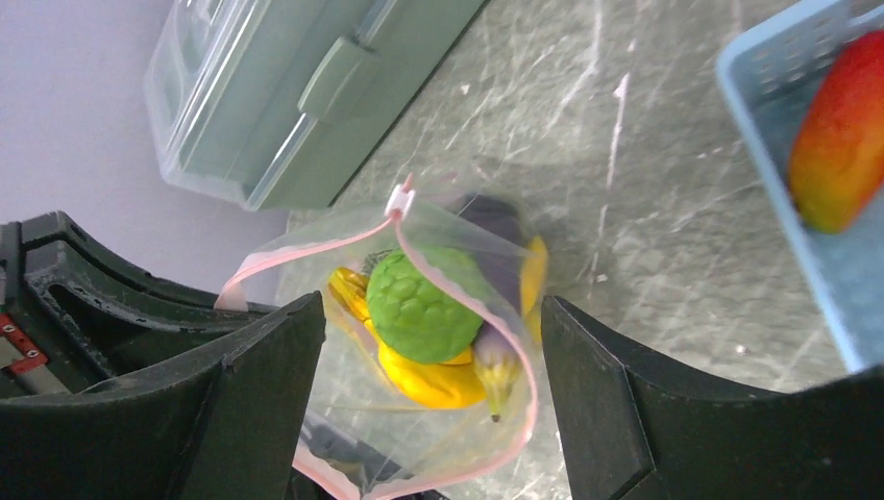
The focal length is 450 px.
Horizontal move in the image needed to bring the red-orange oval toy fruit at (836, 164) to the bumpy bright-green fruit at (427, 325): left.
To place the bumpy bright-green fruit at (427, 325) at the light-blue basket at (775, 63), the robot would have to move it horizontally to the right in the image.
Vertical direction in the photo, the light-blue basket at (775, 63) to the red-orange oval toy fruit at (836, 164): down.
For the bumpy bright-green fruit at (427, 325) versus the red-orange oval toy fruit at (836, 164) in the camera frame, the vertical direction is down.
